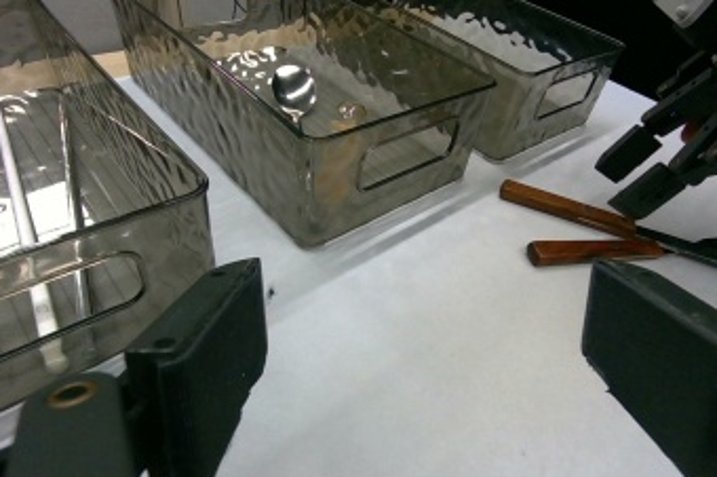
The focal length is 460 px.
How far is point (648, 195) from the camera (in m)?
0.290
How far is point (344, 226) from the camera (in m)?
0.280
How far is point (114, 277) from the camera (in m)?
0.235
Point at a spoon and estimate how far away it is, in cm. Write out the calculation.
Location: (292, 79)
Endpoints: (276, 71), (311, 105)
Span in pixels = sqrt((311 - 276)^2 + (105 - 71)^2) = 49 px
Real span ≈ 3.8 cm
Distance = focal length * real span / span in pixels = 460 * 3.8 / 49 = 35.7 cm
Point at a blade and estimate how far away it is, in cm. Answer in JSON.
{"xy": [677, 245], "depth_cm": 31.7}
